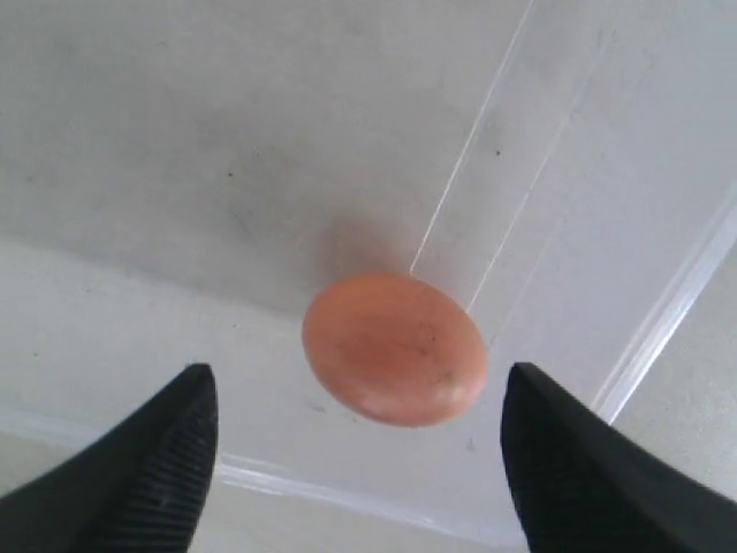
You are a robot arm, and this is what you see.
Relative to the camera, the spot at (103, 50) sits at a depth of 6.4 in.
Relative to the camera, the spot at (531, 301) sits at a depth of 7.9 in.
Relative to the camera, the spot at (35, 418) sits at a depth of 8.2 in.
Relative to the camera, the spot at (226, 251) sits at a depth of 7.4 in.
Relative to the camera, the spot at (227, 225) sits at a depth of 7.2 in.
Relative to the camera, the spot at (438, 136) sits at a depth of 7.0 in.
